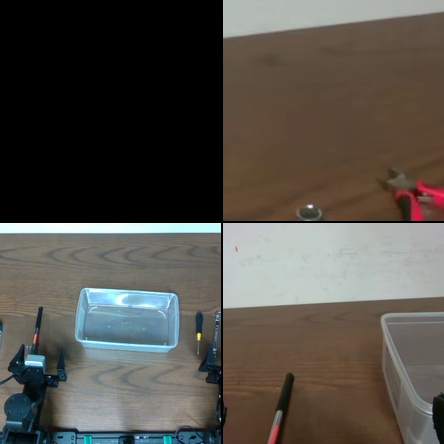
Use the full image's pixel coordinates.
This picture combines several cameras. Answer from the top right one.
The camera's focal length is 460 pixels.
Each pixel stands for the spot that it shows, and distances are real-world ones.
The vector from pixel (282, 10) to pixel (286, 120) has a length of 0.208 m.
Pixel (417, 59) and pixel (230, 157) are 0.269 m apart.
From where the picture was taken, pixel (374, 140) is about 0.424 m away.
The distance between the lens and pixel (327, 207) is 0.351 m.
